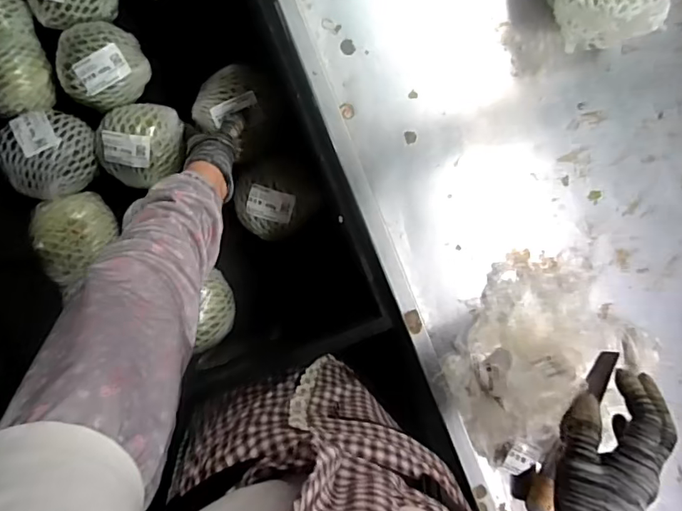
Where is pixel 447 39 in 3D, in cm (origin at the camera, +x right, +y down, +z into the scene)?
(11.4, -23.5, 52.0)

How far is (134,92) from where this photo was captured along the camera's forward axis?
62.3 centimetres

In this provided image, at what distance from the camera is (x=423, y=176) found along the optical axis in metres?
0.533

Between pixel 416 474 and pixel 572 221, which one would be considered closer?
pixel 416 474

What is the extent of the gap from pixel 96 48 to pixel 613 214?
62.9cm

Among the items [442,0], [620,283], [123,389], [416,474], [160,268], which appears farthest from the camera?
[620,283]

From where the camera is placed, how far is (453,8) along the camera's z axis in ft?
1.700

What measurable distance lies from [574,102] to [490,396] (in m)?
0.332

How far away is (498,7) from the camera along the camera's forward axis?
526 mm

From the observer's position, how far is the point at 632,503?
0.401m

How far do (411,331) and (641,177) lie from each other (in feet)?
1.024

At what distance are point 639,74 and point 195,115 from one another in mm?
524

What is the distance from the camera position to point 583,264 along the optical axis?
56.3 centimetres

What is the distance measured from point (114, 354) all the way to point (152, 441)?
0.186 ft

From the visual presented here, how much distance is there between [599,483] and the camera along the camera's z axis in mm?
399

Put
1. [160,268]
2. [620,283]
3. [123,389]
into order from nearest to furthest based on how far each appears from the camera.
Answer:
[123,389]
[160,268]
[620,283]

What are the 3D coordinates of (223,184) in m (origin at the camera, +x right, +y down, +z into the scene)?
(-0.130, -0.080, 0.539)

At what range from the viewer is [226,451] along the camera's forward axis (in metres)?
0.466

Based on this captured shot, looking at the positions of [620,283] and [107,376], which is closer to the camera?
[107,376]

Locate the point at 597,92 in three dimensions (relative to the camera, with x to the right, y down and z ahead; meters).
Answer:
(0.283, -0.182, 0.544)

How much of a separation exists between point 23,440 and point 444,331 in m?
0.414

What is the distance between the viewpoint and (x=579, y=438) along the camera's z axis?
1.368ft

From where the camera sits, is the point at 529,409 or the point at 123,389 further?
the point at 529,409
